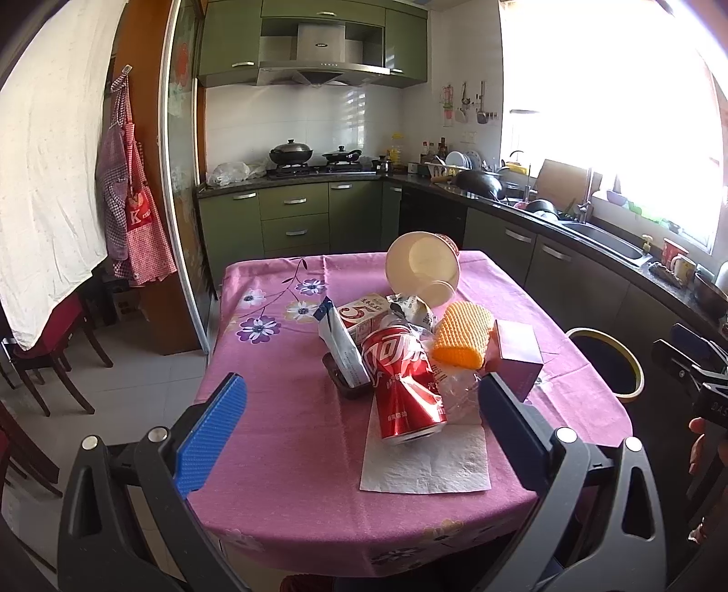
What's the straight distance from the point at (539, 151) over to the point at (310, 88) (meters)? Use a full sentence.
Going straight from the point at (539, 151) to the point at (310, 88) covers 1.761 m.

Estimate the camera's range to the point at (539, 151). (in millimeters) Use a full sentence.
The camera sees the point at (539, 151) at a depth of 1259 mm.

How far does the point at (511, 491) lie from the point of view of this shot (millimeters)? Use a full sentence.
The estimated depth of the point at (511, 491) from the camera is 197 mm.

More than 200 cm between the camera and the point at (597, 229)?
nope

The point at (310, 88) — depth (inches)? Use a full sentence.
The point at (310, 88) lies at roughly 69.5 in from the camera.

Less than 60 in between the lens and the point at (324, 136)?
nope

